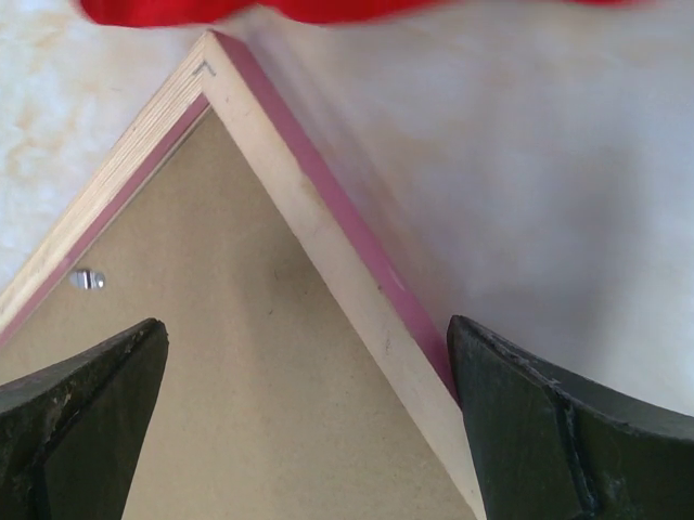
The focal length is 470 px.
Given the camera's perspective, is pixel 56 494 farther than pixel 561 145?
No

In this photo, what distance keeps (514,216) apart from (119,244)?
17.1 cm

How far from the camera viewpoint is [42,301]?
245 mm

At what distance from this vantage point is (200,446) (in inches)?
8.22

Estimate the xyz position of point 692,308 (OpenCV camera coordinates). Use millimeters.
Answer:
(91, 13, 128)

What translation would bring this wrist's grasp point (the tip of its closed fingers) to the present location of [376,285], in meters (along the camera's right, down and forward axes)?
(0.023, -0.013, 0.003)

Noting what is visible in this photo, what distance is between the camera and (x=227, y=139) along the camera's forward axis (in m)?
0.180

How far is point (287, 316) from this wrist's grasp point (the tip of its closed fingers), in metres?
0.033

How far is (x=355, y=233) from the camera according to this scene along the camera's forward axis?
0.516 ft

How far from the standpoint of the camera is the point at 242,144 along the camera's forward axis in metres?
0.167

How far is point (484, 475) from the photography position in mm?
119

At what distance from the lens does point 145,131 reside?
0.618 ft

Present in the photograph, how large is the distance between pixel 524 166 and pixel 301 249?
79mm

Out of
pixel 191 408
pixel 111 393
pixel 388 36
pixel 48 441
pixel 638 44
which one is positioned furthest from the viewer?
pixel 191 408

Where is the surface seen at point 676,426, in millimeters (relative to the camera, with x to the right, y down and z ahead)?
(49, 25, 72)

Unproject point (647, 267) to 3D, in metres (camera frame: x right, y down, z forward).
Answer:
(0.081, 0.002, 0.131)

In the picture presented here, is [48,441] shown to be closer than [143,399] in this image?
Yes

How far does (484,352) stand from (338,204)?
0.069 metres

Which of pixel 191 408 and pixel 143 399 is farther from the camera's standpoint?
pixel 191 408

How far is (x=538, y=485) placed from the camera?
3.61 inches

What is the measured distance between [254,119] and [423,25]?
6.3 centimetres

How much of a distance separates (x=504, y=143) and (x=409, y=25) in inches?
1.87

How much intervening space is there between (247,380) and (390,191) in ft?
0.322

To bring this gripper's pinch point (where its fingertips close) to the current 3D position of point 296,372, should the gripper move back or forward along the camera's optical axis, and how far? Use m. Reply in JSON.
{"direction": "forward", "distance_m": 0.033}

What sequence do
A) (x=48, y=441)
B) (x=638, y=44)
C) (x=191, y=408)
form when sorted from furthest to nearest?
(x=191, y=408) > (x=638, y=44) > (x=48, y=441)

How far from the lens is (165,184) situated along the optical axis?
0.197 meters

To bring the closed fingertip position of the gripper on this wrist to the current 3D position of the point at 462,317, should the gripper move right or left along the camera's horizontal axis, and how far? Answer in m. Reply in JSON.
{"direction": "right", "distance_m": 0.048}
